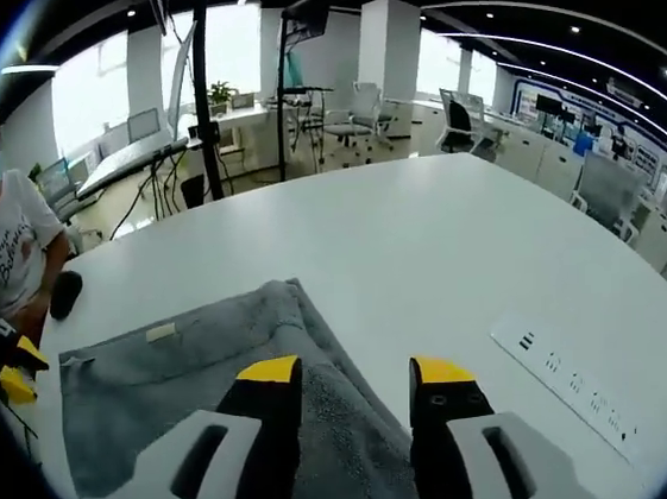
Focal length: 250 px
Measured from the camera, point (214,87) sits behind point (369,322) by 198 centimeters.
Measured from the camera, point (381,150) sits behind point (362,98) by 55 centimeters.
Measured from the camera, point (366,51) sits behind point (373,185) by 276 centimeters.
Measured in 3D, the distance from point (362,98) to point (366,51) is 154 centimeters.
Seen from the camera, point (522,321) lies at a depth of 21 centimeters.
